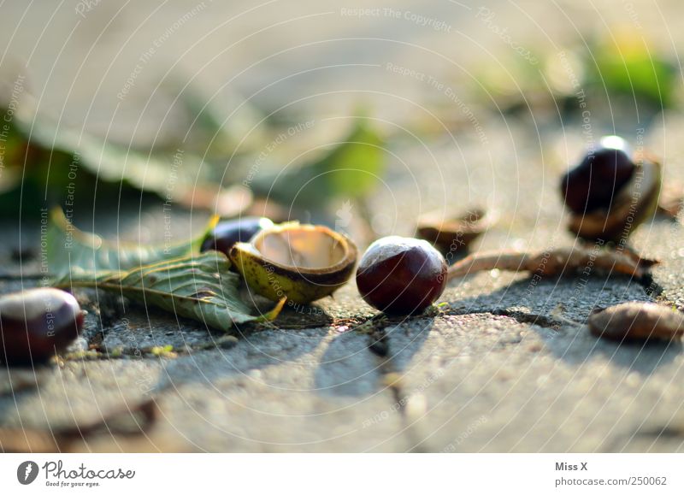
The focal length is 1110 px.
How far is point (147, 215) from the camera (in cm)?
55.8
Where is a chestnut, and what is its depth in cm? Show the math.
Position in the image: (401, 275)
Endpoints: (356, 277), (445, 273)
Size in the image = √((445 - 356)² + (277 - 273)²) = 89 px
True size ≈ 3.1 cm
Depth = focal length · true size / size in the image = 1110 · 3.1 / 89 = 38.7 cm
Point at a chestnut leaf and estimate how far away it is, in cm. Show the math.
Position in the image: (186, 289)
Endpoints: (63, 280), (282, 304)
Size in the image = √((282 - 63)² + (304 - 280)²) = 220 px
True size ≈ 7.9 cm
Depth = focal length · true size / size in the image = 1110 · 7.9 / 220 = 39.9 cm
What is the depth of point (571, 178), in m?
0.458
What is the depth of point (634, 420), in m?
0.333
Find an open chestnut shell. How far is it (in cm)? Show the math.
Position in the image: (296, 262)
Endpoints: (232, 262), (356, 259)
Size in the image = √((356 - 232)² + (262 - 259)²) = 124 px
True size ≈ 4.4 cm
Depth = focal length · true size / size in the image = 1110 · 4.4 / 124 = 39.4 cm
